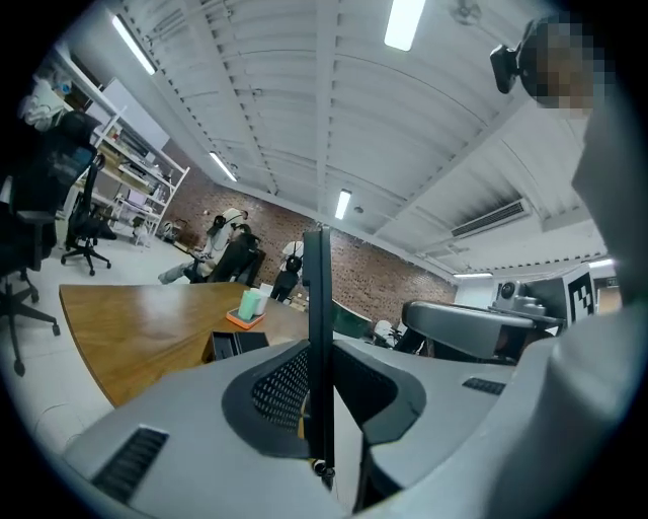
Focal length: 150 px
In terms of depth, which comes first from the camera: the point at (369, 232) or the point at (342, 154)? point at (342, 154)
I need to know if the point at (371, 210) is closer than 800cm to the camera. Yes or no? Yes
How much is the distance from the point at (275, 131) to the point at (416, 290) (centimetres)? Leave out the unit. 486
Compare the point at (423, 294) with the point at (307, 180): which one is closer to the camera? point at (307, 180)
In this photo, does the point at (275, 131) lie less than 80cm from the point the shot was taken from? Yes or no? No
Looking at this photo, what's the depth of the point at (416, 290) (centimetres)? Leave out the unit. 384
